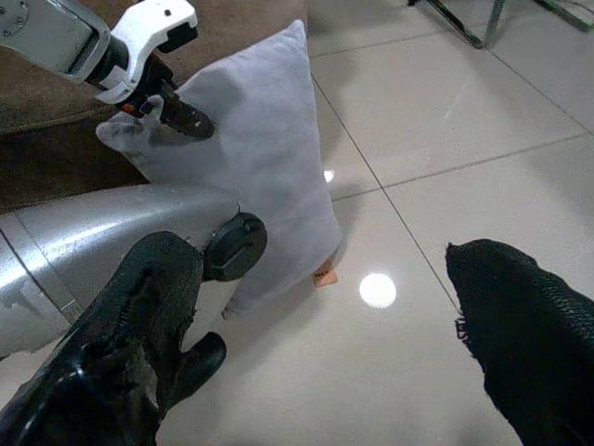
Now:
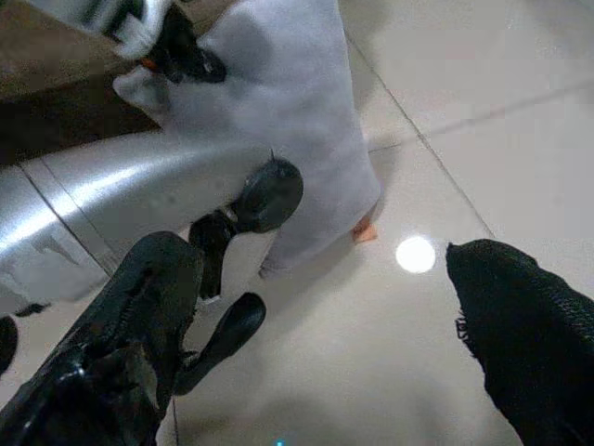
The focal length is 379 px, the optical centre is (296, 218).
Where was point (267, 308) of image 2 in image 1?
[228, 350]
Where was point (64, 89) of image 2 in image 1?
[43, 130]
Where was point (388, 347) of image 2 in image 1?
[344, 390]
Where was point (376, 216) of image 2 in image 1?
[337, 260]
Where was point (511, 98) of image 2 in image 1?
[462, 157]
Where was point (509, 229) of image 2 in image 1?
hidden
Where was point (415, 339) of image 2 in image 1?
[370, 381]
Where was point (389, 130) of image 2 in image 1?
[352, 179]
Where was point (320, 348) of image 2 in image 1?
[279, 390]
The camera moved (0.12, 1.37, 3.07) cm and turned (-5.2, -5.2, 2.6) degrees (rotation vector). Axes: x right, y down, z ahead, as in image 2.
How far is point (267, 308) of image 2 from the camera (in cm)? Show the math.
Same point in image 1: (228, 350)
Lens distortion: small
Without the rotation = (228, 350) rotated by (5.2, 5.2, -2.6) degrees = (269, 313)
Disparity in y = 313 - 308 = 5 px, too small to triangulate
Depth ≈ 63.9 cm
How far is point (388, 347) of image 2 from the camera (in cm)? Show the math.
Same point in image 1: (344, 390)
Lens distortion: small
Without the rotation = (344, 390) rotated by (5.2, 5.2, -2.6) degrees = (384, 349)
Disparity in x = 384 - 388 = -4 px, too small to triangulate
Depth ≈ 58.8 cm
